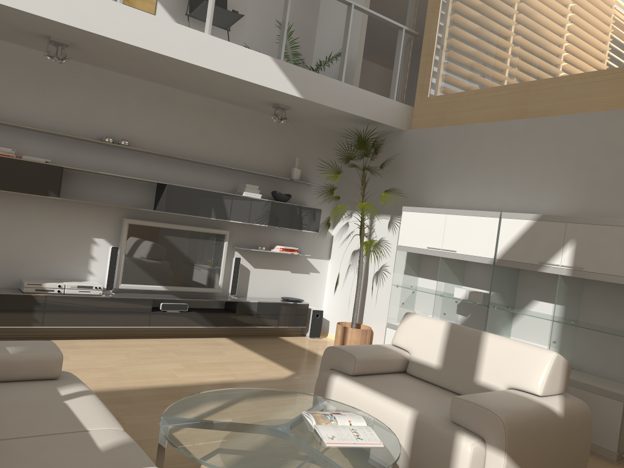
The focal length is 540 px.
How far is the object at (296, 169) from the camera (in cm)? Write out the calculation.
Endpoints: (298, 157), (295, 180)
Physical size ≈ 28.6 cm
Size in the image = sqrt((298 - 295)^2 + (180 - 157)^2) = 23 px
Depth = focal length * physical size / size in the image = 540 * 28.6 / 23 = 671.5 cm
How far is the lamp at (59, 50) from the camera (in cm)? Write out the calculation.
Endpoints: (46, 50), (70, 57)
Physical size ≈ 21.3 cm
Size in the image = sqrt((70 - 46)^2 + (57 - 50)^2) = 25 px
Depth = focal length * physical size / size in the image = 540 * 21.3 / 25 = 460.1 cm
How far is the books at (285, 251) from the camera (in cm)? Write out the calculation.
Endpoints: (271, 250), (297, 251)
Physical size ≈ 32.7 cm
Size in the image = sqrt((297 - 271)^2 + (251 - 250)^2) = 26 px
Depth = focal length * physical size / size in the image = 540 * 32.7 / 26 = 679.2 cm
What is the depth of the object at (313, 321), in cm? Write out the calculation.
Endpoints: (317, 309), (310, 338)
Physical size ≈ 38.5 cm
Size in the image = sqrt((317 - 310)^2 + (338 - 309)^2) = 30 px
Depth = focal length * physical size / size in the image = 540 * 38.5 / 30 = 693.0 cm
